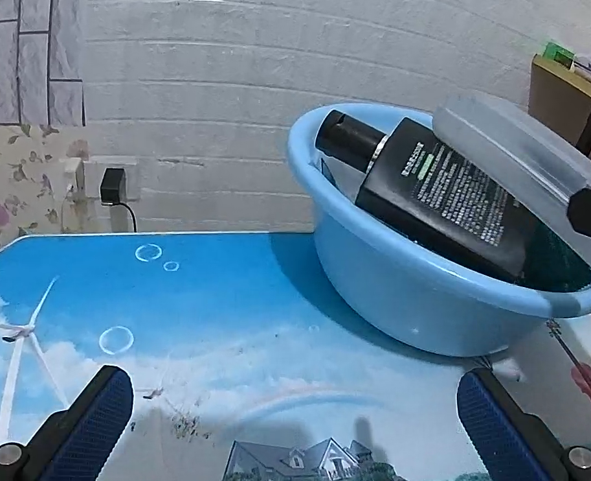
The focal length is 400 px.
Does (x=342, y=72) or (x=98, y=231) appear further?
(x=98, y=231)

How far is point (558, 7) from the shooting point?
0.613 m

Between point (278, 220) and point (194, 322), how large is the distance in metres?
0.653

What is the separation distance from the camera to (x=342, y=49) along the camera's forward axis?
65.7cm

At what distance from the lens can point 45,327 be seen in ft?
0.683

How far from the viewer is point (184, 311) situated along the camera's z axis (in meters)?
0.244

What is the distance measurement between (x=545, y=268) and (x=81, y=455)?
0.264 meters

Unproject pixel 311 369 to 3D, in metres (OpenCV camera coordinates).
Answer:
(0.010, 0.076, 0.226)

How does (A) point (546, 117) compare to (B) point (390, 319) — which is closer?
(B) point (390, 319)

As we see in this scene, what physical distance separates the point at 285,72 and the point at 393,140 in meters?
0.549

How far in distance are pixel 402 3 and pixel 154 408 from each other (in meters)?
0.719

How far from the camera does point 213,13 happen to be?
0.579 metres

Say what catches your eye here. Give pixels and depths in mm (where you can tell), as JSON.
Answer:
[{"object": "light blue basin", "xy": [395, 275]}, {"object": "black bottle", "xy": [440, 191], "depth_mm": 180}, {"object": "plugged-in wall socket", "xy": [113, 185], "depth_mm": 696}, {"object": "picture-printed table", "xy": [226, 340], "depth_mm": 232}]

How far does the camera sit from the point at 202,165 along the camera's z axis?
765 mm

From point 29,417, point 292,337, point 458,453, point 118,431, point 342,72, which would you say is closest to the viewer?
point 118,431

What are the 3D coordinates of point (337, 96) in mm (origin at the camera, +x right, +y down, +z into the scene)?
(79, -273, 715)

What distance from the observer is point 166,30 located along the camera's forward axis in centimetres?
58.3

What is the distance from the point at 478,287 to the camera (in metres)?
0.161
